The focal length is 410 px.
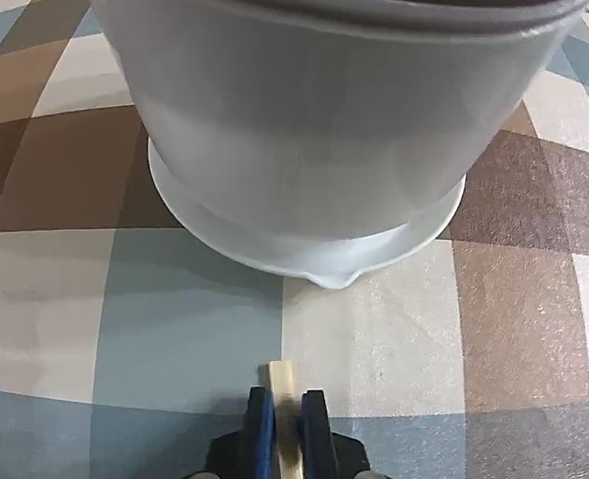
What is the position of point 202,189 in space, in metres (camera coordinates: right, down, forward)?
(-0.023, -0.013, 0.102)

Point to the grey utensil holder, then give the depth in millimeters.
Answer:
(326, 114), 64 millimeters

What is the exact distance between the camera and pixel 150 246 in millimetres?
141

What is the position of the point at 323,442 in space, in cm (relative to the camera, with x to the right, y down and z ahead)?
(0.7, 4.7, 8.8)

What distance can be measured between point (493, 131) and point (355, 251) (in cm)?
5.6

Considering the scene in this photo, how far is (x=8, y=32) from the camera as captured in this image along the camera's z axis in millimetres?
204

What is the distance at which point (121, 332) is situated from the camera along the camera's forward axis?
127mm

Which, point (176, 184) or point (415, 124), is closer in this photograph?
point (415, 124)

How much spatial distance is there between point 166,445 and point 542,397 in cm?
13.4

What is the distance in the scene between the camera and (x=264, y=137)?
0.07 meters

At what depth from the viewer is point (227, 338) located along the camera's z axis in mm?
129

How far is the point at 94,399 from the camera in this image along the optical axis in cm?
11.7

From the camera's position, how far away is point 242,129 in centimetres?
7.1

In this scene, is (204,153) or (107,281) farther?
(107,281)

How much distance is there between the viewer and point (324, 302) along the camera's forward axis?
13.6 centimetres

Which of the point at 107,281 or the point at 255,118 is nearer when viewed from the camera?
the point at 255,118

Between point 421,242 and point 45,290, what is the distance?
133mm

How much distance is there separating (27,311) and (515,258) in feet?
0.62
